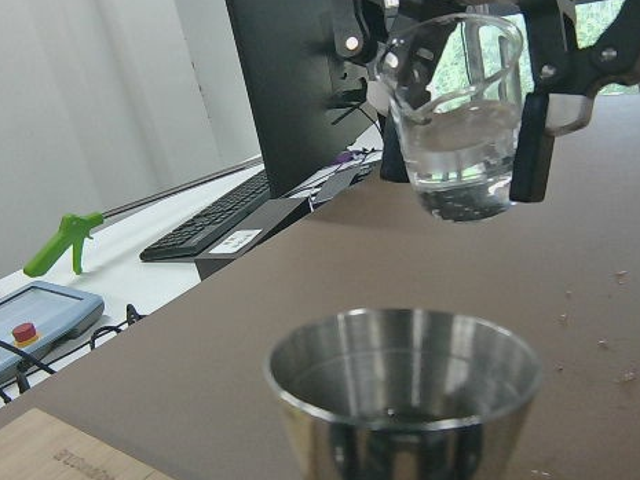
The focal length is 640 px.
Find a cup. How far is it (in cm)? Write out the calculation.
Position in the image: (449, 69)
Edge pixels: (448, 15), (448, 219)
Apparent span = 219 - 15 = 204 px
True span ≈ 6.8 cm
Distance = focal length × true span / apparent span = 640 × 6.8 / 204 = 21.3 cm
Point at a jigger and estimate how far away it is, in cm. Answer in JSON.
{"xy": [406, 402], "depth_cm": 19.8}
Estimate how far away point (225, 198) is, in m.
1.34
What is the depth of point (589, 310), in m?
0.53
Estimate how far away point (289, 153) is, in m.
0.92
